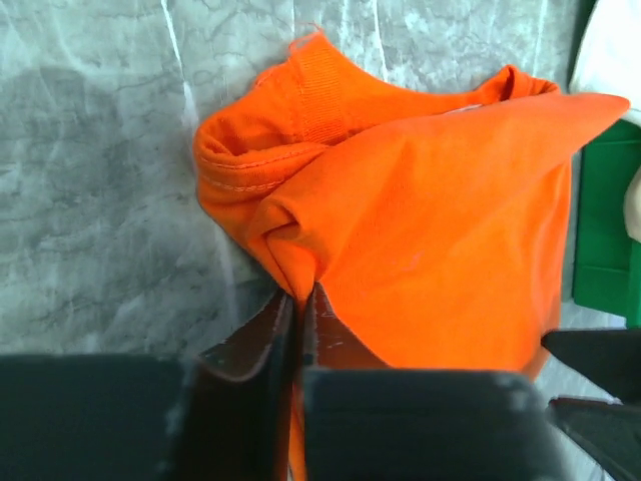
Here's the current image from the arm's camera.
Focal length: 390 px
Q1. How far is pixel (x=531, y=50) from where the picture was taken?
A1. About 28.5 cm

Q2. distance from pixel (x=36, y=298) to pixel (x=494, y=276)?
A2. About 21.0 cm

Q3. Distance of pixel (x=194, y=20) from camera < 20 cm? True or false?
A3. True

